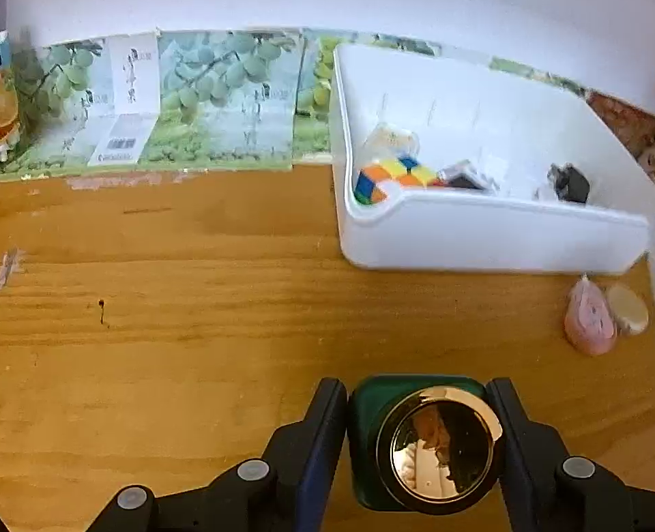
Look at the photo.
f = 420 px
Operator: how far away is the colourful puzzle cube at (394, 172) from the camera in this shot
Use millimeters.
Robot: About 303 millimeters.
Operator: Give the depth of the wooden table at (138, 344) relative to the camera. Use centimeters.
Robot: About 25.2 centimeters.
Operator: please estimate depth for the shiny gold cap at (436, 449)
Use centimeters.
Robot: About 8.5 centimeters.
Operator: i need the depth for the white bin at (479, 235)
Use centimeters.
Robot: About 28.3 centimeters.
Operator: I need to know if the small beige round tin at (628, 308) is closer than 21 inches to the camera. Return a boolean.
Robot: True
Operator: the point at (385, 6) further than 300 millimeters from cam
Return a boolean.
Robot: True
